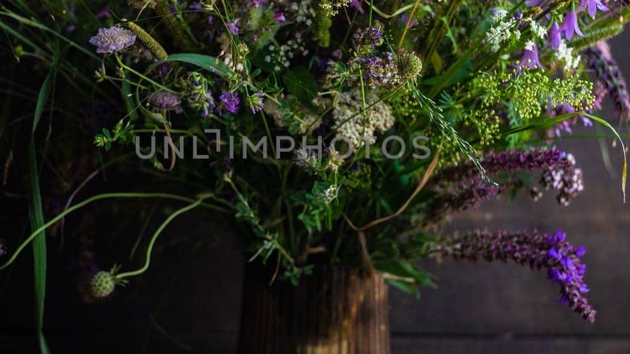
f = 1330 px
**What would you say the width of the purple flower at pixel (515, 169) is, in cm?**
2.6 centimetres

**Looking at the picture, what's the actual width of the purple loosestrife spike at pixel (529, 256), in cm?**
2.6 centimetres

**please estimate depth for the purple loosestrife spike at pixel (529, 256)
[cm]**
98.1 centimetres

